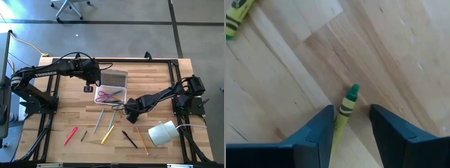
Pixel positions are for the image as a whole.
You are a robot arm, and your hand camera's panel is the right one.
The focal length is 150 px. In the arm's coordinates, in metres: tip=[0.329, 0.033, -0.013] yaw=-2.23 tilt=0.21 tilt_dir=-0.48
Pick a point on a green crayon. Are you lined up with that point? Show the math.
Green crayon: pixel (346, 107)
Spot straight below the gripper: (351, 110)
Error right in the image ~ -0.004 m
Error up in the image ~ 0.006 m
Image right, in the arm's axes = (cos(yaw), sin(yaw)) = (cos(-2.23), sin(-2.23)) = (-0.612, -0.790)
Image up, in the arm's axes = (-sin(yaw), cos(yaw)) = (0.790, -0.612)
Move = error right * image right + error up * image up = -0.004 * (-0.612, -0.790) + 0.006 * (0.790, -0.612) = (0.007, -0.001) m
Target = tip + move = (0.329, 0.033) + (0.007, -0.001) = (0.336, 0.032) m
Length of the move = sqrt(0.007**2 + (-0.001)**2) = 0.007 m
Lined up (within 0.02 m)? 0.007 < 0.02, so yes
